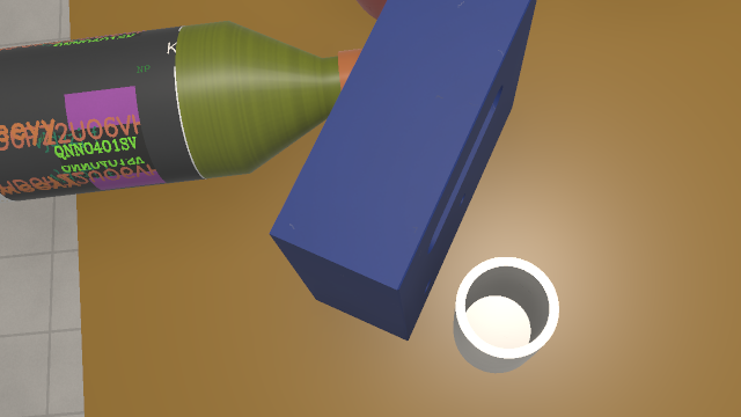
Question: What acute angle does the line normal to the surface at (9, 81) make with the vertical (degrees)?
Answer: 6°

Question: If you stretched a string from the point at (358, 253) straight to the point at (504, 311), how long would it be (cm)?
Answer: 12 centimetres

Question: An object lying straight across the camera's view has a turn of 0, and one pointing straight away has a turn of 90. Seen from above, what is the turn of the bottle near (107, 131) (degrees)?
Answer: 6°

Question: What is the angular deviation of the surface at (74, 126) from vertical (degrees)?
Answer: 57°

